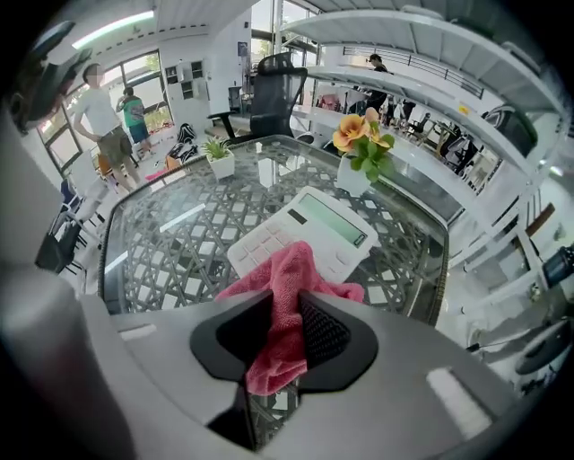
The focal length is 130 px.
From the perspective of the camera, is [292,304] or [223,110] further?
[223,110]

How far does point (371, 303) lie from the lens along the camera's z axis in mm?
140

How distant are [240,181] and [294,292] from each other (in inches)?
10.60

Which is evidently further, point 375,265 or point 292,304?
point 375,265

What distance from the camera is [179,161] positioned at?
45.21 inches

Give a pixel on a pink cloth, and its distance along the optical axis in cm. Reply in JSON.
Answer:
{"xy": [289, 267], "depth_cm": 11.0}

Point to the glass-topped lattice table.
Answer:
(171,247)

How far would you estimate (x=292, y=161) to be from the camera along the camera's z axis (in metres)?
0.357

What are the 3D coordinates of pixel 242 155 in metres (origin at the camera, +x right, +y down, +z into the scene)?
(-0.137, -0.207, 0.367)

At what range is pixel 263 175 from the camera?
0.305 metres

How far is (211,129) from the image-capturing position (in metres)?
2.635

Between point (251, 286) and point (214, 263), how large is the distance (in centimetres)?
8.3

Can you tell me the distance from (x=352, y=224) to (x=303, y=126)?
2018 millimetres

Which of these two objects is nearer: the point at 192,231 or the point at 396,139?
the point at 192,231

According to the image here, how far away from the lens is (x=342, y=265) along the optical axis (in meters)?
0.137

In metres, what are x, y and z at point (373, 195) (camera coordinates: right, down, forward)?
(0.194, -0.067, 0.274)

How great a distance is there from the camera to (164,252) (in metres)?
0.170

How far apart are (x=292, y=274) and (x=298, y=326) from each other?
0.040 metres

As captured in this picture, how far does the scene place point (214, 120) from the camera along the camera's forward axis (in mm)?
2745

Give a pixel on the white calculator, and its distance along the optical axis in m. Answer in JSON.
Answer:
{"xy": [311, 227], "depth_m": 0.165}
